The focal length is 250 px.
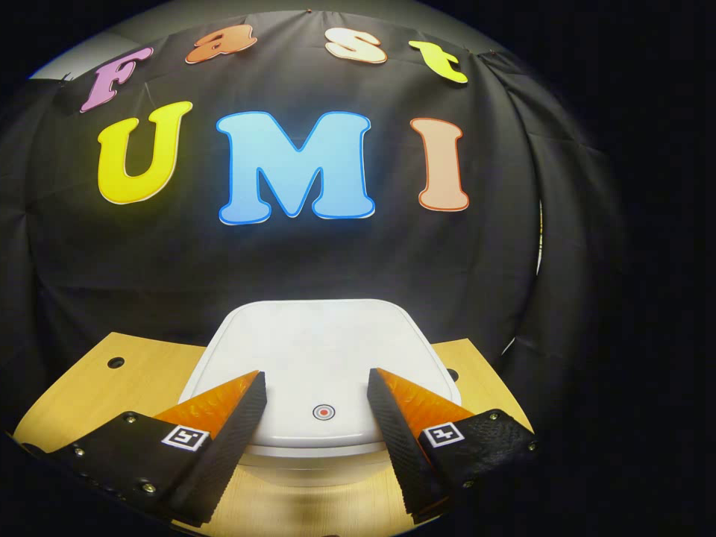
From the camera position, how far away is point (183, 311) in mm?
450

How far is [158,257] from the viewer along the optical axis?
39.8 centimetres

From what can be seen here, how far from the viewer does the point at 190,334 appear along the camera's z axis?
0.47 metres

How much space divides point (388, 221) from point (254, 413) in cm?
47.0

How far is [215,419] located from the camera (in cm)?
7.0

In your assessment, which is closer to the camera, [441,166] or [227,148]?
[227,148]

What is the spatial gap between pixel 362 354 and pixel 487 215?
0.55 metres

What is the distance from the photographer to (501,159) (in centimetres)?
50.8

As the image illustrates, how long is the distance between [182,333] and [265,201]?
43.2cm

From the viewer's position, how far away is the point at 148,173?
1.062 ft

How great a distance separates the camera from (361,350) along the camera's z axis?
189 mm

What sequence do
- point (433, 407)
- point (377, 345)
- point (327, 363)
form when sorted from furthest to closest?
point (377, 345) → point (327, 363) → point (433, 407)

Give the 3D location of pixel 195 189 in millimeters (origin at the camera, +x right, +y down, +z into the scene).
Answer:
(-326, -193, 382)

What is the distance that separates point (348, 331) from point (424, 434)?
15.2cm

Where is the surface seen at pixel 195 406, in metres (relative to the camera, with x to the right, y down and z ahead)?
(-0.075, 0.077, 0.076)

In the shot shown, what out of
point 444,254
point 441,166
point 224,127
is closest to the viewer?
point 224,127

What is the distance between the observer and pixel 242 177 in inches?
15.75

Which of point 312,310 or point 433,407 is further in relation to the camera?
point 312,310

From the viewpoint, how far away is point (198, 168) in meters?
0.37

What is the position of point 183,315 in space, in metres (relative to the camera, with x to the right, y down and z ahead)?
(-0.417, 0.129, 0.453)

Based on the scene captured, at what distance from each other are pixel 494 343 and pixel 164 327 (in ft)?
3.30

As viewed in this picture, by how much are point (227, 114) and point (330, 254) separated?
1.396 feet
